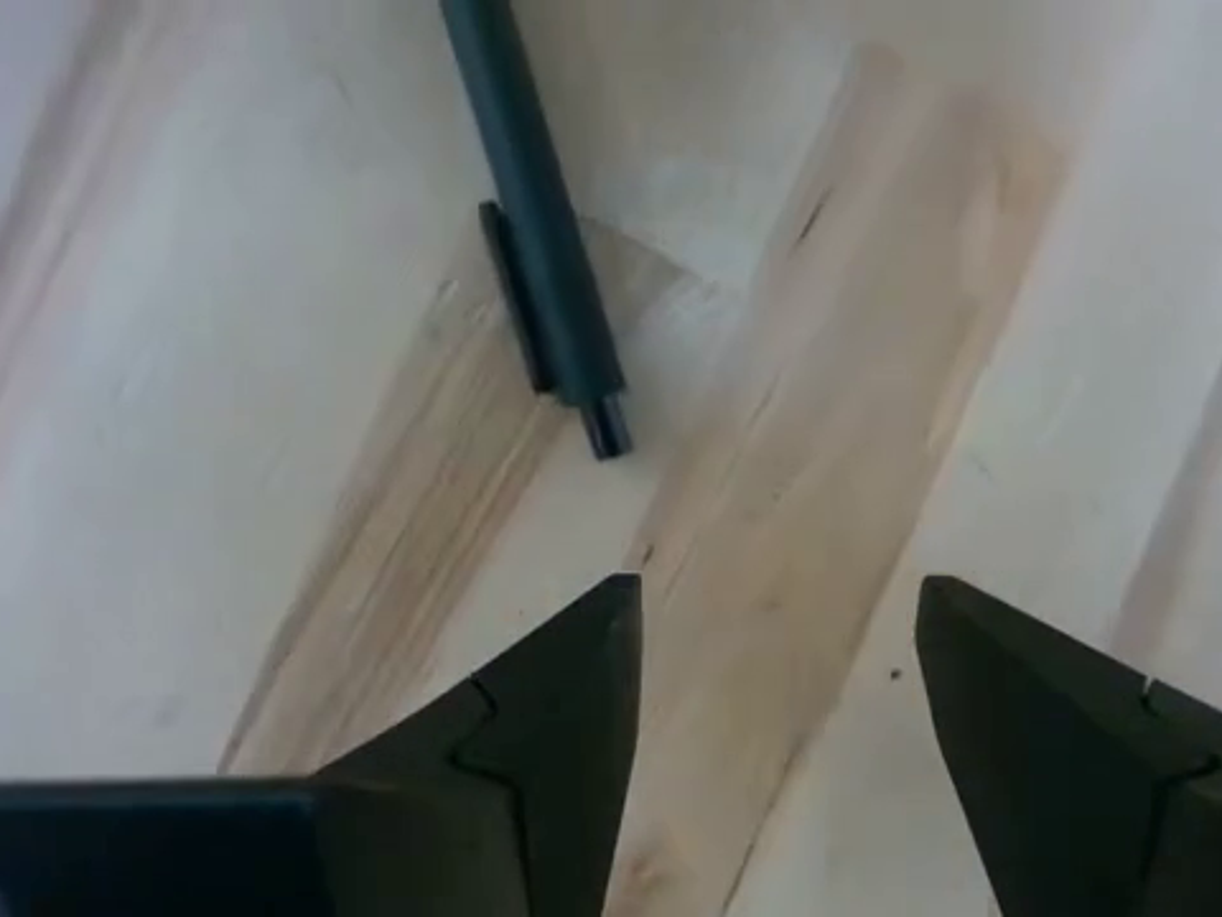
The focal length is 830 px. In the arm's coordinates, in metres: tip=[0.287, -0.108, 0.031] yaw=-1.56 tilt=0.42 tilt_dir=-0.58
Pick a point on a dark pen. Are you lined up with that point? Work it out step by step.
Dark pen: at (530, 215)
Going straight down, the gripper lands at: (731, 582)
Gap right in the picture ≈ -0.032 m
Gap up in the picture ≈ 0.056 m
Picture right, in the arm's axes = (cos(yaw), sin(yaw)) = (cos(-1.56), sin(-1.56)) = (0.011, -1.000)
Picture up, in the arm's axes = (-sin(yaw), cos(yaw)) = (1.000, 0.011)
Move = gap right · picture right + gap up · picture up = -0.032 · (0.011, -1.000) + 0.056 · (1.000, 0.011) = (0.056, 0.033) m
Goal = tip + move = (0.287, -0.108) + (0.056, 0.033) = (0.343, -0.075) m
Length of the move = √(0.056² + 0.033²) = 0.065 m
Lined up (within 0.02 m)? 0.065 ≥ 0.02, so no
